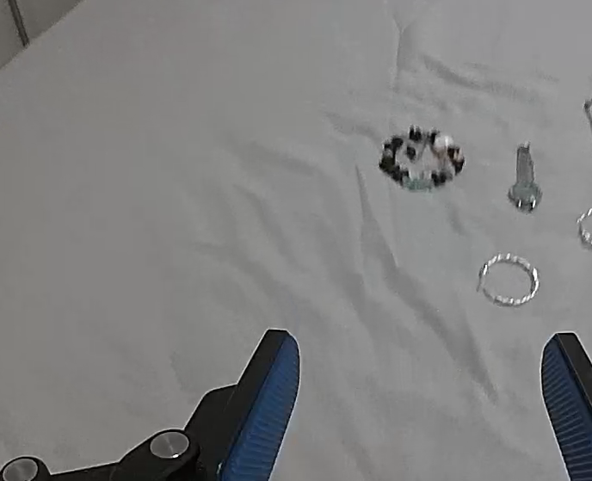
What's the range from the camera to the surface at 211,112? 499 mm.
What's the range from the camera to the surface at 409,183? 393 mm.
What's the range from the camera to the surface at 163,27? 663 mm.
What's the range from the camera to the surface at 215,219? 400 mm.
